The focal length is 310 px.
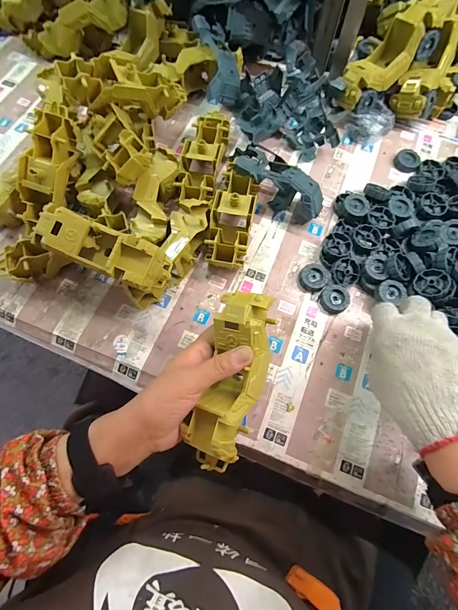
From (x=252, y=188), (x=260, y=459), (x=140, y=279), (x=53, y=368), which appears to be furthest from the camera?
(x=53, y=368)

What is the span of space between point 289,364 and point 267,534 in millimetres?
205

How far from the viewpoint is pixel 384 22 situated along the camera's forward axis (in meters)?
0.515

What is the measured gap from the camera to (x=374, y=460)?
14.62 inches

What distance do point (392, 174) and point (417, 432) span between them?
41.1 centimetres

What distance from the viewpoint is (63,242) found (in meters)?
0.367

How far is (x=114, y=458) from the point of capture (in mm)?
276

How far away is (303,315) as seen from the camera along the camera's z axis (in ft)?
1.399

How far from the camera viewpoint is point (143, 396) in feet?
0.917

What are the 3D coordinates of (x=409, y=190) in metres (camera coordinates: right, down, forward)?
(0.282, -0.178, 0.485)

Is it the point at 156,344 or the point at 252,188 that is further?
the point at 252,188

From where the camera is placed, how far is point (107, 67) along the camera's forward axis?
430 mm

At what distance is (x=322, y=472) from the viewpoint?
0.365m

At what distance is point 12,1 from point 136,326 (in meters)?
0.644

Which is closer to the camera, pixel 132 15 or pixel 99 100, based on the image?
pixel 99 100

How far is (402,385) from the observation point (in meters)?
0.302

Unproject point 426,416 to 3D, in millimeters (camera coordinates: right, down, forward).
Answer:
(177, 100, 279)

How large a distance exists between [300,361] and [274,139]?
37.5 cm

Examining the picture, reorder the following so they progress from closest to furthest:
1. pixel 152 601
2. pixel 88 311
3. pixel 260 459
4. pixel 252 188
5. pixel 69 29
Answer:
pixel 152 601 → pixel 260 459 → pixel 88 311 → pixel 252 188 → pixel 69 29

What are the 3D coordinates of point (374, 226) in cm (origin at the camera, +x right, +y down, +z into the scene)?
(21.0, -11.4, 45.0)

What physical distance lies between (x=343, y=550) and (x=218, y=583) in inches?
7.89

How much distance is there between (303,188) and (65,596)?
1.563 feet

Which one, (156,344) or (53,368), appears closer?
(156,344)
